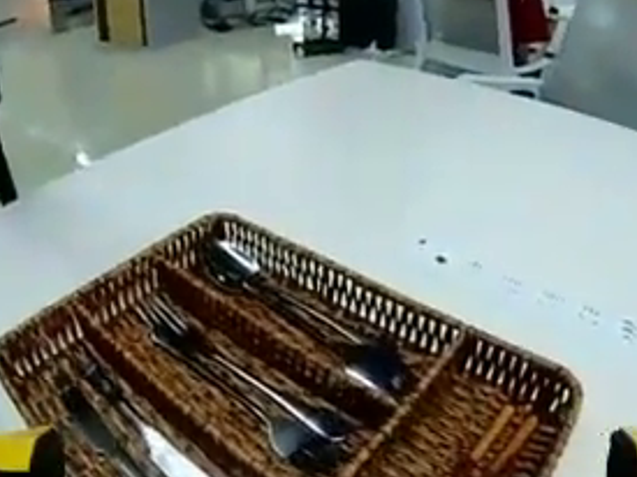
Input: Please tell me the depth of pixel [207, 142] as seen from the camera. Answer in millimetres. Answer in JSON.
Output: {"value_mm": 762}
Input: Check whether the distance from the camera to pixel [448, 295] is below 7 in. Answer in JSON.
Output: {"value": false}
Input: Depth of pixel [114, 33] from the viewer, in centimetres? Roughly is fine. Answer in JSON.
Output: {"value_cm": 458}
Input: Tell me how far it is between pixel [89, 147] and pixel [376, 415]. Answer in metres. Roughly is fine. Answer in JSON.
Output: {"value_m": 2.64}
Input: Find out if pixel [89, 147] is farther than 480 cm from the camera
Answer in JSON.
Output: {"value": false}
